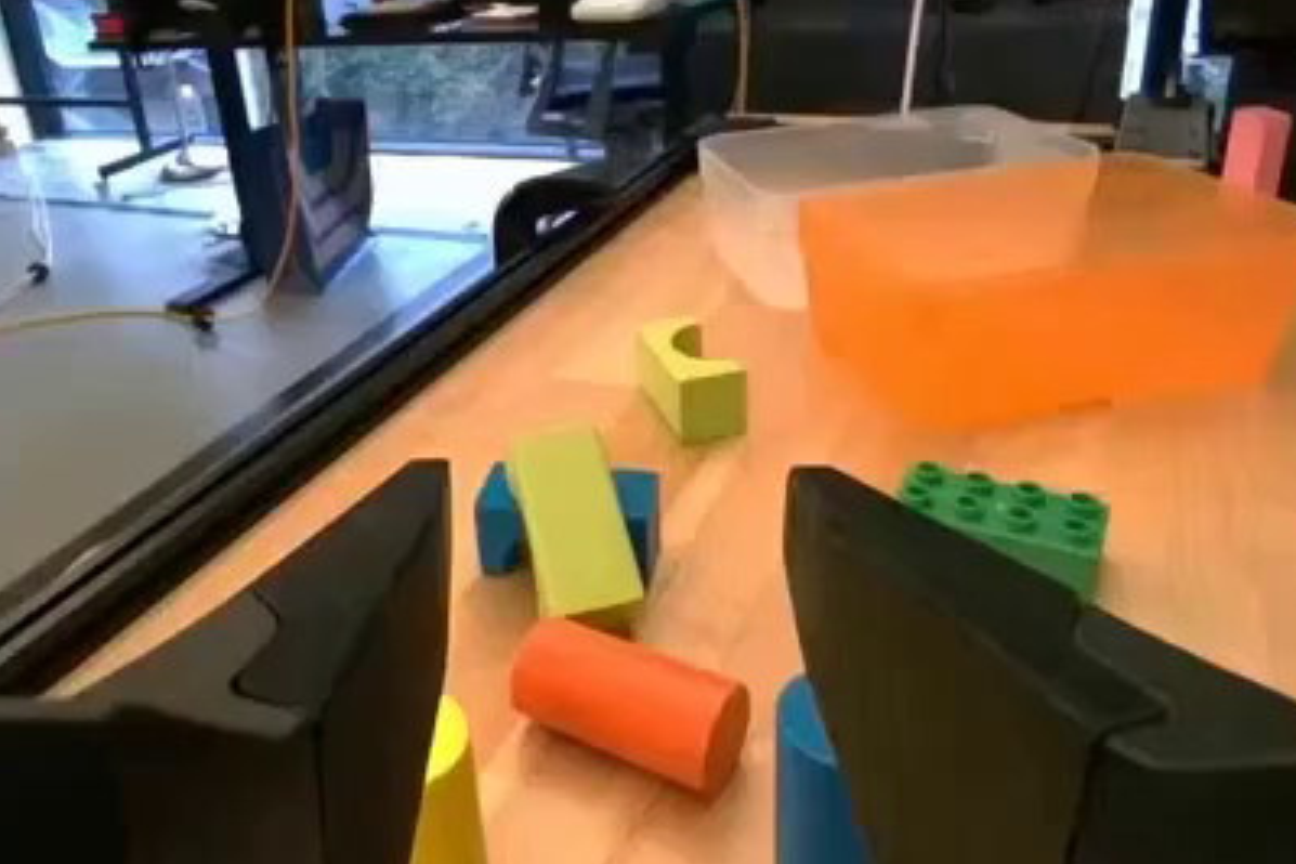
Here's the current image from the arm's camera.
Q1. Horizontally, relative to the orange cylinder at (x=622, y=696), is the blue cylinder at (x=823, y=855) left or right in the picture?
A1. Right.

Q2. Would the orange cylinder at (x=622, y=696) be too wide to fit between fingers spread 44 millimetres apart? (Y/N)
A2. N.

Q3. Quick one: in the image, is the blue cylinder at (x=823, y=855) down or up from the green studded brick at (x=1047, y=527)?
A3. Down.

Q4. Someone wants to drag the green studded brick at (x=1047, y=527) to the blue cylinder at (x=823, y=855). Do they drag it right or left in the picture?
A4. Left.

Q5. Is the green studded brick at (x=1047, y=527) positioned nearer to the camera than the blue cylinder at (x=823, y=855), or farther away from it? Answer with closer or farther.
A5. Farther.

